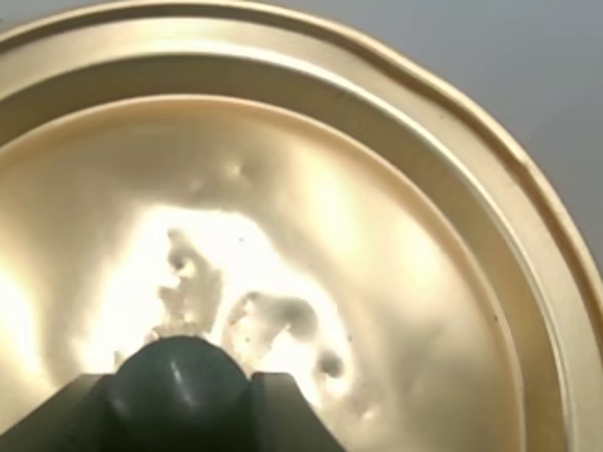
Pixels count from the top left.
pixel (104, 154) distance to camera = 144 mm
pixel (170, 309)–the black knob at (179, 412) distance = 30 mm
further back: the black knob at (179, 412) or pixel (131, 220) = pixel (131, 220)
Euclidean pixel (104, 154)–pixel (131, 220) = 15 mm
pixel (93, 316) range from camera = 136 mm
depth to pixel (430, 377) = 141 mm
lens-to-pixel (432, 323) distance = 143 mm
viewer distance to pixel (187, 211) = 143 mm
